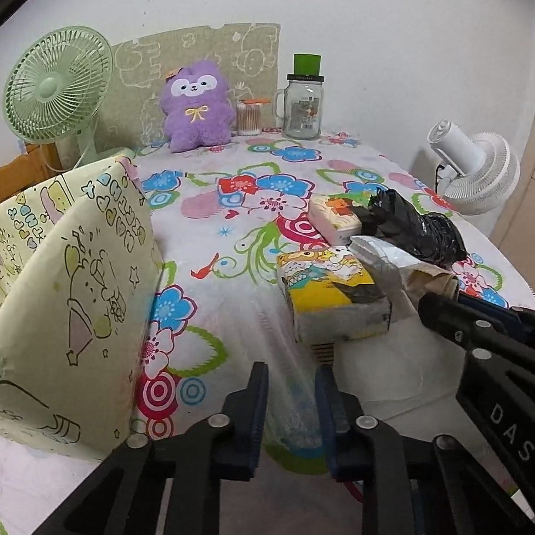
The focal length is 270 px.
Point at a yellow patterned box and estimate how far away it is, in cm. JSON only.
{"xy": [335, 300], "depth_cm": 12.8}
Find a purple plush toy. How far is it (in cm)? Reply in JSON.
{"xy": [195, 104], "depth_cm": 37.2}
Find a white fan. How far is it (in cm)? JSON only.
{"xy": [480, 178], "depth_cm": 51.5}
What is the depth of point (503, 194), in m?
0.48
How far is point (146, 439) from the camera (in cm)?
6.6
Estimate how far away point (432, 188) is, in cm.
78.5
